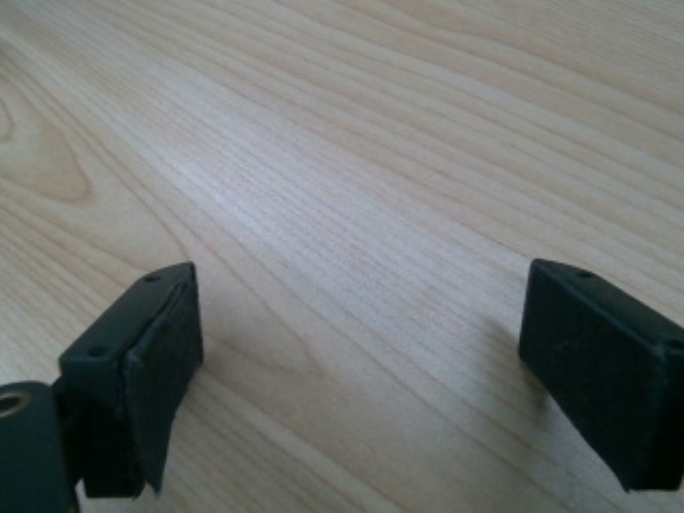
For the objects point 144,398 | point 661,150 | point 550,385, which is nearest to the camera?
point 144,398

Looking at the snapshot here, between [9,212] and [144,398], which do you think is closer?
[144,398]

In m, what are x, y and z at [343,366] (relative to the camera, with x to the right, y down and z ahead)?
(0.000, 0.025, 0.106)

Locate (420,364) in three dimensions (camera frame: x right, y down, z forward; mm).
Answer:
(18, 25, 107)

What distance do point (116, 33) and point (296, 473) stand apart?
156mm

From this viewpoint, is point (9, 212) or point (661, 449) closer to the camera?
point (661, 449)

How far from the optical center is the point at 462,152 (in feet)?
0.451

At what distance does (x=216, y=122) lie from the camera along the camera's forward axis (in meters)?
0.140

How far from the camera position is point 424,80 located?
0.152m

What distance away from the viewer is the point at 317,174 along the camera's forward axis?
0.132 meters

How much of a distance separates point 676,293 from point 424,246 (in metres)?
0.063

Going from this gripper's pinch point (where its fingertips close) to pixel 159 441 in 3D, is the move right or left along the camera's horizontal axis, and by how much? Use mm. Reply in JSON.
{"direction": "left", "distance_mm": 32}

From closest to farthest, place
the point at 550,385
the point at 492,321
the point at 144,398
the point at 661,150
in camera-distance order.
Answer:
the point at 144,398 → the point at 550,385 → the point at 492,321 → the point at 661,150

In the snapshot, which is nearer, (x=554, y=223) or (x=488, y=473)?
(x=488, y=473)

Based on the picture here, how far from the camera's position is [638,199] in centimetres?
13.2

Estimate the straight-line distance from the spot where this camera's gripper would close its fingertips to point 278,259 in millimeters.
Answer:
22

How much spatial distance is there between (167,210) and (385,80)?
0.265 ft

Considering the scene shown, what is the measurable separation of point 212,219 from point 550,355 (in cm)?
8.6

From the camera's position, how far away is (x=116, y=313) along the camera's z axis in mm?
70

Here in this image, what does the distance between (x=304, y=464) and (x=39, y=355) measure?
66mm

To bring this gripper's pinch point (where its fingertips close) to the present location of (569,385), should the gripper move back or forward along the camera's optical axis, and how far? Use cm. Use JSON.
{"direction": "back", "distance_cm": 3.3}

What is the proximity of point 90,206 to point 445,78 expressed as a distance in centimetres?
11.5

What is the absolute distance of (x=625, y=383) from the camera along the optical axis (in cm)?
6.8

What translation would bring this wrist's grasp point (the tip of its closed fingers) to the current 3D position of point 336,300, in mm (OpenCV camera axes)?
(-6, 4, 1)

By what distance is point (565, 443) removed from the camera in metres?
0.100

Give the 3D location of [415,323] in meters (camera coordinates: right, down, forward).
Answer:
(0.017, 0.016, 0.111)

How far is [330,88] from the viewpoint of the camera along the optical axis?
149mm
